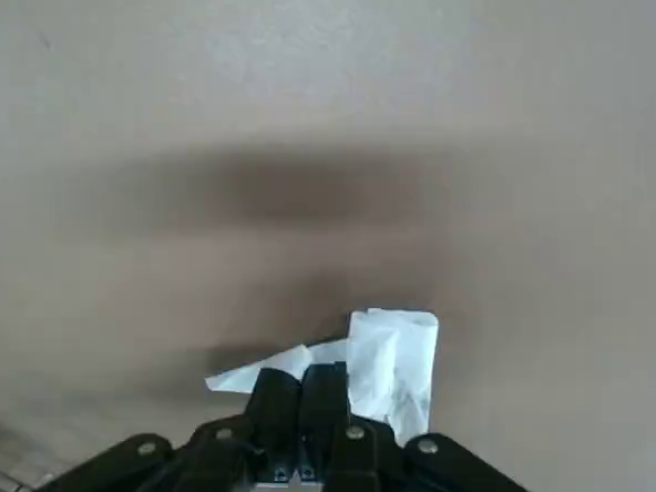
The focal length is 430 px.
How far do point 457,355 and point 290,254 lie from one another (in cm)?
8.4

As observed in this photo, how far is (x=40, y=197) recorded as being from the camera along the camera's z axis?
0.521ft

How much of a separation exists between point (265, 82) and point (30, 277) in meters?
0.120

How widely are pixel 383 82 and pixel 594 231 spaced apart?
101mm

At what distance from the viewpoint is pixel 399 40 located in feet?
0.474

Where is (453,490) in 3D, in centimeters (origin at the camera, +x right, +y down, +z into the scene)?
(2.5, 4.8, 8.4)

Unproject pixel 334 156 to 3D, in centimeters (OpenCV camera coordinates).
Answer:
(0.2, -3.2, 15.6)

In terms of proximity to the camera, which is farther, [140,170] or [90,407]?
[90,407]

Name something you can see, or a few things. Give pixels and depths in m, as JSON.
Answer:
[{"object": "crumpled white tissue", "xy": [383, 362], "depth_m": 0.179}]

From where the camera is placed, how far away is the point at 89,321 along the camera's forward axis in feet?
0.573

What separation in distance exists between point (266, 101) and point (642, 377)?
19.9cm

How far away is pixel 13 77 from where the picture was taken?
146mm

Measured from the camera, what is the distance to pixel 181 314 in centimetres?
17.4

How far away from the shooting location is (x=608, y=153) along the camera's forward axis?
0.515ft

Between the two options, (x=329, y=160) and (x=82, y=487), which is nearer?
(x=82, y=487)

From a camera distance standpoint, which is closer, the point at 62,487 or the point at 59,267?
the point at 62,487

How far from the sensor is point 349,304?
174mm

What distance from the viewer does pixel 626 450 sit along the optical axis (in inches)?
7.88
